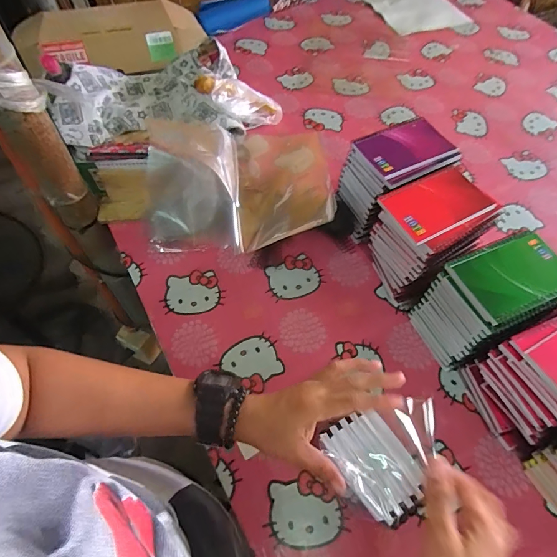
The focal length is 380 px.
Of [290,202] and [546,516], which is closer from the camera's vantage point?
[546,516]

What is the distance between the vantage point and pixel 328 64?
2.943ft

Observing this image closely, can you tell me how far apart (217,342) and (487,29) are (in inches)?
42.57

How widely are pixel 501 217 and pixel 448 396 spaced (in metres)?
0.346

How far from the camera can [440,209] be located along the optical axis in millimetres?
481

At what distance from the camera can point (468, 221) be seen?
0.479 m

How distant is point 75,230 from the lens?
635 mm

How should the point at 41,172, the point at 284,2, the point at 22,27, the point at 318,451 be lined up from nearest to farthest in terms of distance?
1. the point at 318,451
2. the point at 41,172
3. the point at 22,27
4. the point at 284,2

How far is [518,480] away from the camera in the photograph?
0.447 meters

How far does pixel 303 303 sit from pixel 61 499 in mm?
403

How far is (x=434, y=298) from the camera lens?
1.601ft

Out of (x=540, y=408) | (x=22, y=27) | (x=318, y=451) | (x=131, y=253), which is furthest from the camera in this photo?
(x=22, y=27)

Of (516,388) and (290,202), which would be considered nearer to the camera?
(516,388)

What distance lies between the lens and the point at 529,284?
435 mm

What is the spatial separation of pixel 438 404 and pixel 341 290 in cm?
20.2

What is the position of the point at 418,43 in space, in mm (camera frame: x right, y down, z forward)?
(347, -581, 938)

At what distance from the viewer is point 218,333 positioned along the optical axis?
53.7 cm

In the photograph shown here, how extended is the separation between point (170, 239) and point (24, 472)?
40.0 centimetres

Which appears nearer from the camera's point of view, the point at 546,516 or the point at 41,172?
the point at 546,516

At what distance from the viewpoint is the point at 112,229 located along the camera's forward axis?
61.8 centimetres

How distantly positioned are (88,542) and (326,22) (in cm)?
117.3

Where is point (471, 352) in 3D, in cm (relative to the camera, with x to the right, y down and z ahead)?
(23.4, 8.9, 45.7)

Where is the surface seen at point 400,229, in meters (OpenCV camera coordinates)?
(0.156, -0.062, 0.483)
